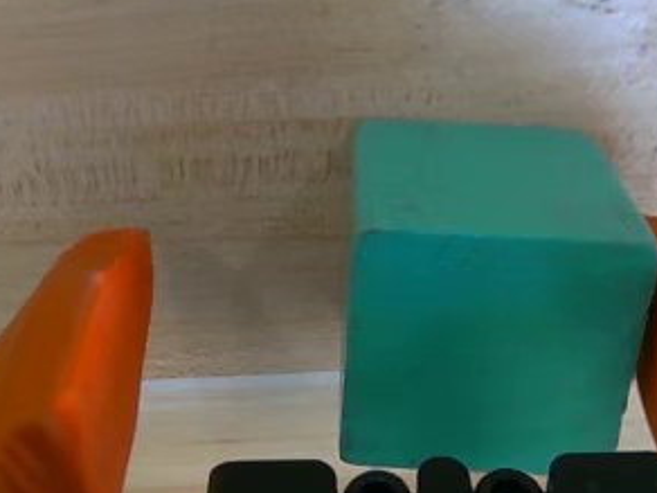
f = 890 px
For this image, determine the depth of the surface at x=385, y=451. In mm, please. 127 millimetres
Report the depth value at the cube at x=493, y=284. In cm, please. 11.4 centimetres
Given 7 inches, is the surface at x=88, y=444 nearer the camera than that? yes
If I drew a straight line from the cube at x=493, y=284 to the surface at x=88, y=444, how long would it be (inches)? 2.1 inches
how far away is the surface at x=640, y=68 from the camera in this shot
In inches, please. 5.7 inches
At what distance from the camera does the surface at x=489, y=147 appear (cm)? 13.9 centimetres
